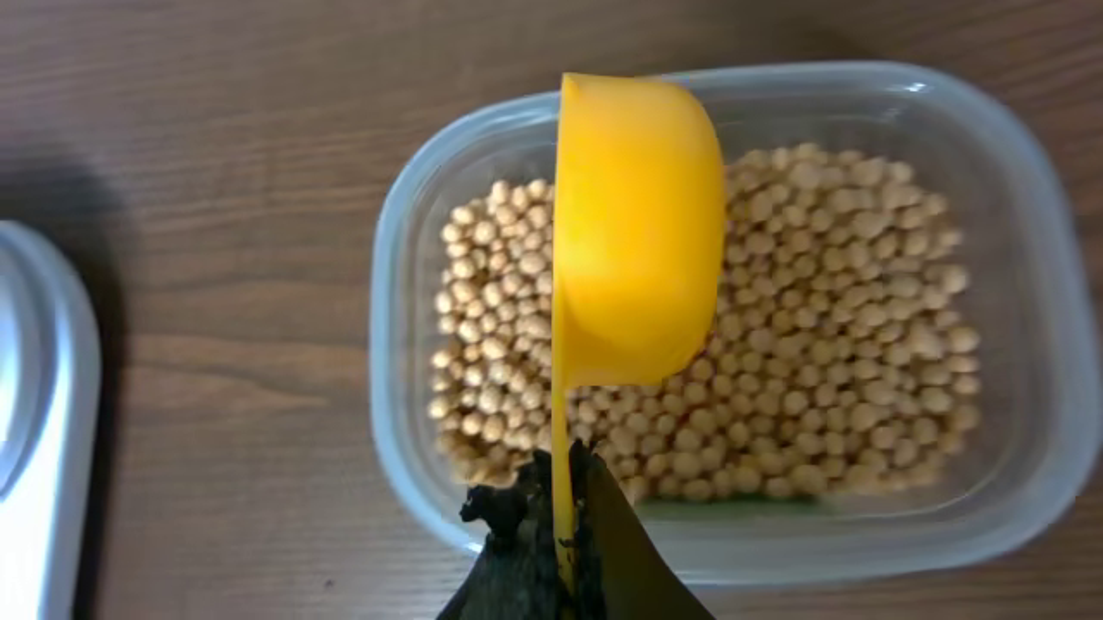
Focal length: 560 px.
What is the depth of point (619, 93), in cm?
10.3
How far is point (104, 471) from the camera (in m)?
0.23
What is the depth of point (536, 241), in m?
0.16
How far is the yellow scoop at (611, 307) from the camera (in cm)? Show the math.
Actual size: about 2.9 cm
Opposite edges: (554, 307), (714, 309)
Size in pixels = sqrt((714 - 554)^2 + (309 - 307)^2) = 160 px
Depth = focal length * actual size / size in pixels = 560 * 2.9 / 160 = 10.2 cm
